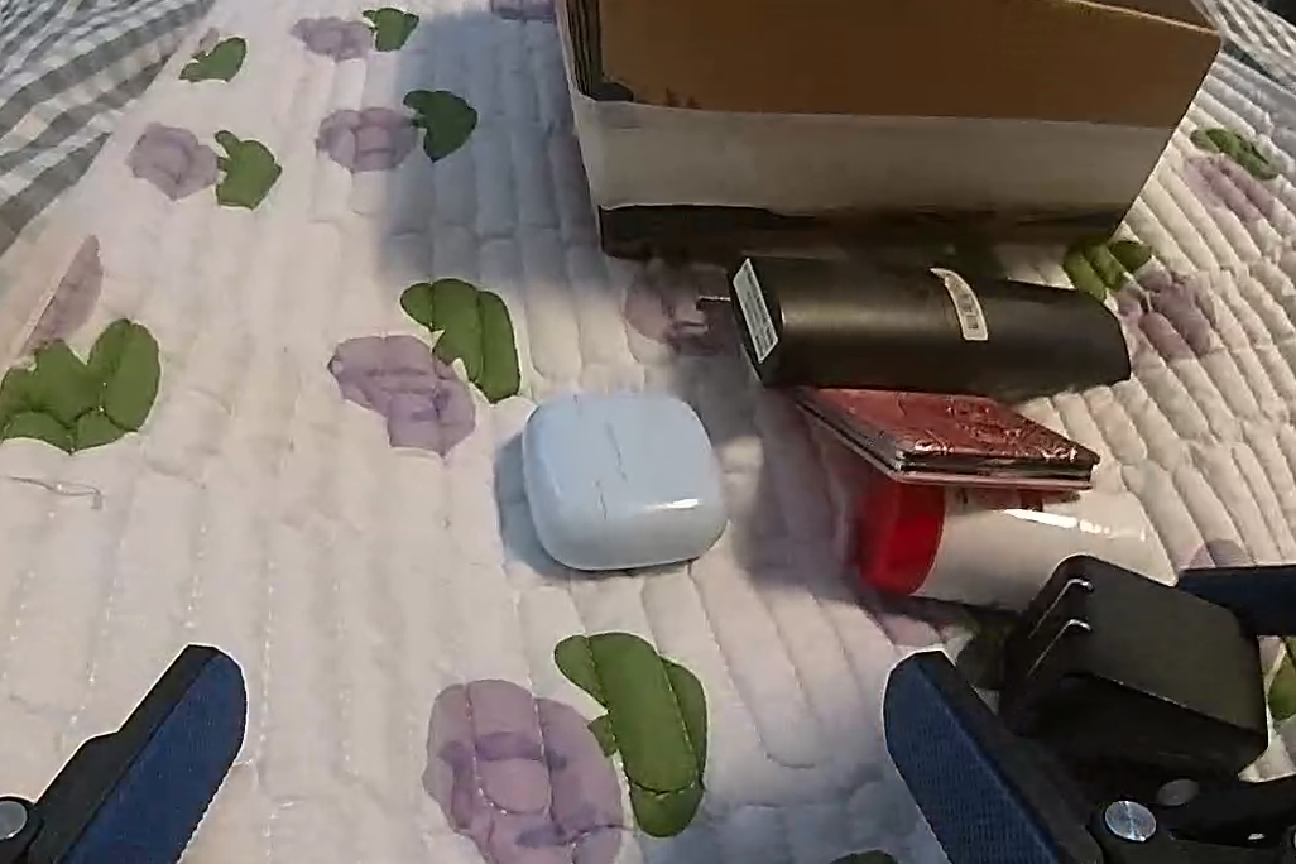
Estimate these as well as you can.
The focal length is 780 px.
[request] From the camera's view, to reach the box at (x=828, y=22), which way must the white square charger block at (x=624, y=473) travel horizontally?
[reply] right
[request] Toward the box at (x=828, y=22), does the white square charger block at (x=624, y=473) need to move up or down in the image?
[reply] up
[request] In the robot's view, is the white square charger block at (x=624, y=473) wider than 2 cm?
[reply] yes
